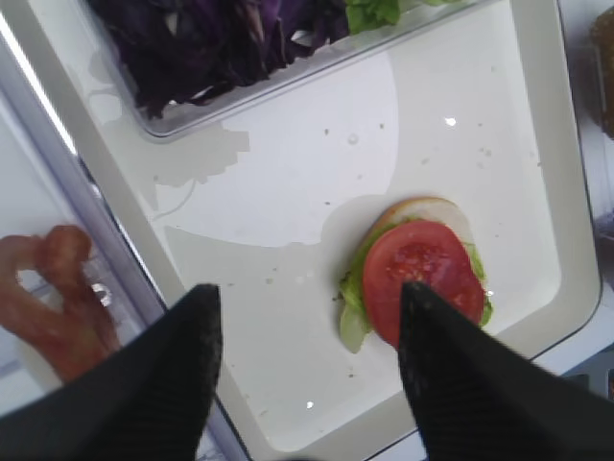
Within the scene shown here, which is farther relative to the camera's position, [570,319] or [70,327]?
[570,319]

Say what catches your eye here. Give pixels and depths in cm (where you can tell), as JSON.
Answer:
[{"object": "cream tray", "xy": [288, 239], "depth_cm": 26.2}, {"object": "tomato slice", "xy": [423, 278]}]

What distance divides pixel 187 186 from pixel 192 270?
0.149 feet

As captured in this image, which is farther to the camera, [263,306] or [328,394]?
[328,394]

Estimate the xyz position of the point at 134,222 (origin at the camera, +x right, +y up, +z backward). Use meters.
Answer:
(-0.086, -0.007, -0.234)

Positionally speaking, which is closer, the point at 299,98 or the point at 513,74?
the point at 299,98

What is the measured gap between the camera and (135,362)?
0.080 m

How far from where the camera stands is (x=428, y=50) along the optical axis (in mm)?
258

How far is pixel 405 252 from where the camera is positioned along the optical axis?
0.814ft

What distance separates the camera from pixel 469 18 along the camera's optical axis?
261 millimetres

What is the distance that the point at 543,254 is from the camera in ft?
1.070

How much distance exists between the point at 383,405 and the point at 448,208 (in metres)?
0.140

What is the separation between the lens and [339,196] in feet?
0.868

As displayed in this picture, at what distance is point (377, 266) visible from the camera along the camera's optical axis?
24.6cm

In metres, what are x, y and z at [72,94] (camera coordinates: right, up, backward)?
(-0.104, 0.050, -0.208)

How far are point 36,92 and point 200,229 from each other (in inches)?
3.72

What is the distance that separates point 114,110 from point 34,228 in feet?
0.218

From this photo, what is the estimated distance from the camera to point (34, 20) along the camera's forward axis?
0.196 meters
